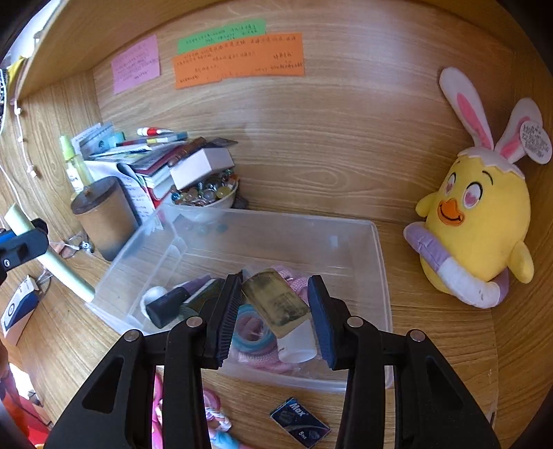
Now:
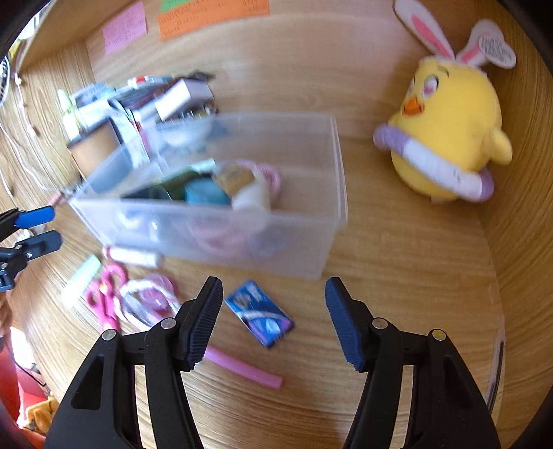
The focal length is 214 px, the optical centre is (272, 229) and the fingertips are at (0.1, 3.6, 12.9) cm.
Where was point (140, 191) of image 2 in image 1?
[166, 302]
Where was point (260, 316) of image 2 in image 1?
[303, 427]
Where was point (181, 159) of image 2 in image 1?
[199, 237]
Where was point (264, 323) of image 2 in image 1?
[307, 433]
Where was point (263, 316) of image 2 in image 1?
[305, 427]
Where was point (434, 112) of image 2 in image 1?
[473, 226]
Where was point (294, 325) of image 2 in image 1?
[331, 431]
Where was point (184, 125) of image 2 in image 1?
[205, 207]
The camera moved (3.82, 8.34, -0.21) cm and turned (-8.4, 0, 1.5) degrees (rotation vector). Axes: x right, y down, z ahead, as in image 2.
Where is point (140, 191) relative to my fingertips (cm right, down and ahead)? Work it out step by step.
Match in image 1: (166, 302)
Lens distortion: too large to triangulate
Depth by eye: about 18.4 cm
Right of the camera: about -13.3 cm
Down from the camera: about -3.9 cm
Offset = (right, down, depth) - fingertips = (-13.3, -3.9, 18.4) - (0.1, 3.6, 12.9) = (-13.4, -7.5, 5.5) cm
Between the fingers? no
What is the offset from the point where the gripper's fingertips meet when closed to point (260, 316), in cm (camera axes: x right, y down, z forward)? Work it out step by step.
Match in image 1: (303, 427)
Lens distortion: too large to triangulate
Depth by eye: about 14.3 cm
Right of the camera: about -0.8 cm
Down from the camera: about 6.2 cm
Offset = (right, down, depth) - fingertips = (-0.8, 6.2, 14.3) - (0.1, 3.6, 12.9) = (-0.9, 2.6, 1.4) cm
Between the fingers? no
